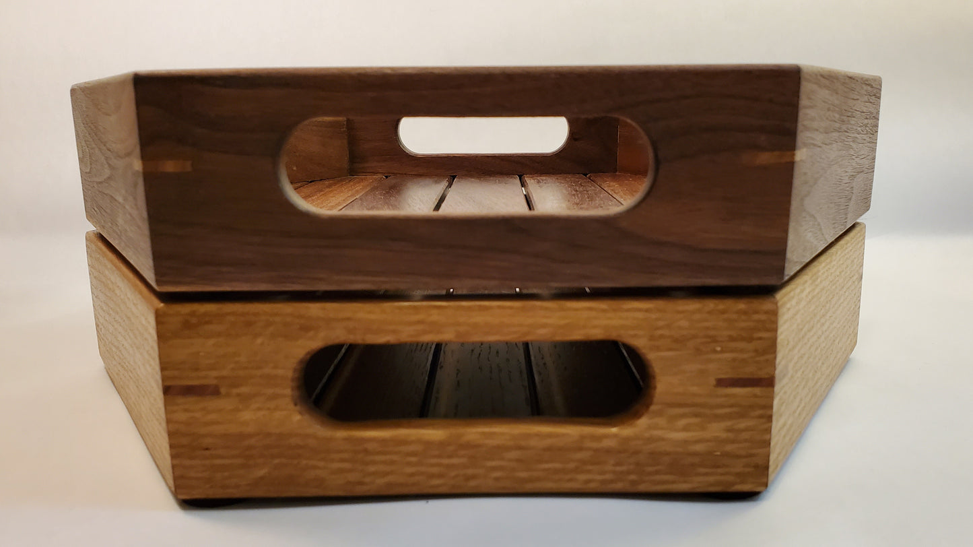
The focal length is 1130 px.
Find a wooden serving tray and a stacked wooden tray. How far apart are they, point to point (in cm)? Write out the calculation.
Wooden serving tray: pixel (644, 124), depth ~ 54.5 cm
Stacked wooden tray: pixel (475, 277), depth ~ 55.9 cm
Gap in the image plane ~ 11.1 cm
Depth gap = 55.9 - 54.5 = 1.4 cm
Straight-line distance = sqrt(gap in the image plane**2 + depth gap**2) = sqrt(11.1**2 + 1.4**2) = 11.2 cm
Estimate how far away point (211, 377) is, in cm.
57.4
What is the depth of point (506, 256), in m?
0.559
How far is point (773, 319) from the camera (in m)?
0.570
